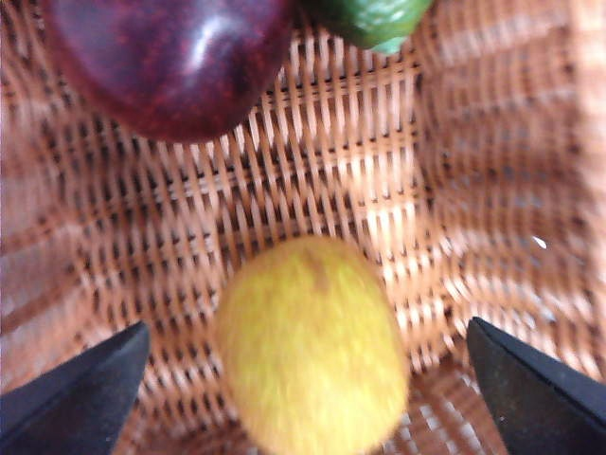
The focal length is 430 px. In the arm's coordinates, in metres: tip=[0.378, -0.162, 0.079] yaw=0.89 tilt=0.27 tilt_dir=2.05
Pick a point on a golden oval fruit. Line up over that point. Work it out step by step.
Golden oval fruit: pixel (312, 346)
Where the gripper would land: (313, 331)
Offset right in the image ≈ -0.001 m
Offset up in the image ≈ -0.002 m
Image right, in the arm's axes = (cos(yaw), sin(yaw)) = (cos(0.89), sin(0.89)) = (0.629, 0.777)
Image up, in the arm's axes = (-sin(yaw), cos(yaw)) = (-0.777, 0.629)
Move = offset right × image right + offset up × image up = -0.001 × (0.629, 0.777) + (-0.002) × (-0.777, 0.629) = (0.001, -0.002) m
Target = tip + move = (0.378, -0.162) + (0.001, -0.002) = (0.379, -0.164) m
Distance to move = √(0.001² + (-0.002)²) = 0.002 m
Lined up before the move (within 0.02 m)? 0.002 < 0.02, so yes
